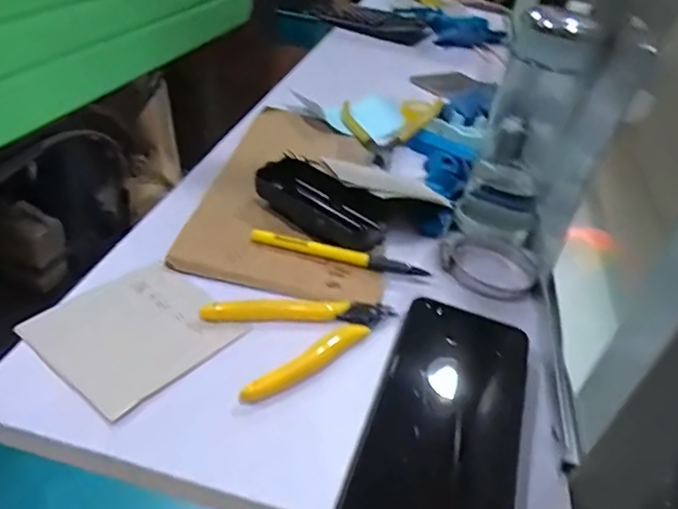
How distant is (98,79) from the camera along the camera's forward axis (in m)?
1.314

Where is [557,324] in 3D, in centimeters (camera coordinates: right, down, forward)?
(15.2, 4.9, 38.4)

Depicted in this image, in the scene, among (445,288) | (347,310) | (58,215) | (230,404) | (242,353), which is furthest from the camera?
(58,215)

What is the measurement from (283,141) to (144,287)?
0.238 meters

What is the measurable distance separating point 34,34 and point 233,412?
44.00 inches

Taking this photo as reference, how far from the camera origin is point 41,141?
139.1 cm

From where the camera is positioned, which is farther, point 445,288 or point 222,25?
point 222,25

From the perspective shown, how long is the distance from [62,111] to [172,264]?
1.069 meters

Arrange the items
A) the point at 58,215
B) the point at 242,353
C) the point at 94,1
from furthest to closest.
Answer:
the point at 58,215 → the point at 94,1 → the point at 242,353

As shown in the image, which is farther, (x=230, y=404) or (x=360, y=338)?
(x=360, y=338)

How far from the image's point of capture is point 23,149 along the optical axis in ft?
4.423

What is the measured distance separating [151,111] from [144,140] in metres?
0.099

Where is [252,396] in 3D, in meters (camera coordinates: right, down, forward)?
(-0.046, 0.075, 0.293)

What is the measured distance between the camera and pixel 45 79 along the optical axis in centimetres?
117.3

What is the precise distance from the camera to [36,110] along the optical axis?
116.9cm

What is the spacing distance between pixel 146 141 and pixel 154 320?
1.702 m

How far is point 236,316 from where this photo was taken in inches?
13.63

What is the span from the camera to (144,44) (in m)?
1.400

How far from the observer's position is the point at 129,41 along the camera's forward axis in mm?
1355

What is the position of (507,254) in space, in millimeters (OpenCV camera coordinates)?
(133, 0, 437)

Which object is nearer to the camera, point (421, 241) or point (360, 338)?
point (360, 338)

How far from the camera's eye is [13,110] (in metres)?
1.117

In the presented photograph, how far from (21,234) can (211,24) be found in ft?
2.696
